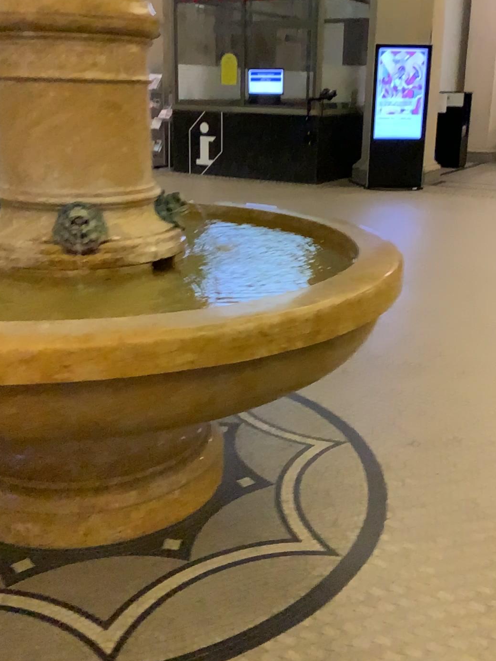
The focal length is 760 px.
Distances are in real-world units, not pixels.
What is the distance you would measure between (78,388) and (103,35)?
39.9 inches

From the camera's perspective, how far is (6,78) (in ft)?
6.70

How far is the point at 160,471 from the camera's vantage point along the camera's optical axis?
228 cm

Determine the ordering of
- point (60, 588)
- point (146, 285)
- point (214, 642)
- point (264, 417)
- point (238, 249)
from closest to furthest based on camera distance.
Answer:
point (214, 642)
point (60, 588)
point (146, 285)
point (238, 249)
point (264, 417)

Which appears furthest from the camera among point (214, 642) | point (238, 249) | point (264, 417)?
point (264, 417)

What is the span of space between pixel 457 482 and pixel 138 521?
105 cm

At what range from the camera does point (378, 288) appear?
1809 millimetres

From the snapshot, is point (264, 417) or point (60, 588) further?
point (264, 417)

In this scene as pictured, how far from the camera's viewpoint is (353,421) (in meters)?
2.95

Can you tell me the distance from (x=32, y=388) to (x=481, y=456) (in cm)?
176

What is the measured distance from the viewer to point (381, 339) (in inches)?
151

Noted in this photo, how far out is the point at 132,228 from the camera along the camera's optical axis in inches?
83.6

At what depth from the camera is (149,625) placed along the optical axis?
1847 millimetres

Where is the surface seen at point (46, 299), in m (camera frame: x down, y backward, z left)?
(-0.08, -2.05, 0.54)

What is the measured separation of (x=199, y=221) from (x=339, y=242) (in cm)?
48

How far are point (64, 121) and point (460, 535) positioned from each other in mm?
1623

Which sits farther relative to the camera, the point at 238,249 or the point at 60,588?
the point at 238,249

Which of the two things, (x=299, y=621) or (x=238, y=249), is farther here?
(x=238, y=249)

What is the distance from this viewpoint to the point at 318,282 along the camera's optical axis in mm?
1801

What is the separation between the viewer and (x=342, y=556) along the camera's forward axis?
2.11 metres

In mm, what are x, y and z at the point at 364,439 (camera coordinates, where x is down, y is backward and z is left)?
(399, -2807, -429)

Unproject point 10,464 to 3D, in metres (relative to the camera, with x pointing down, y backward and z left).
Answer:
(0.38, -2.22, 0.68)

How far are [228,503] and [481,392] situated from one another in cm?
138
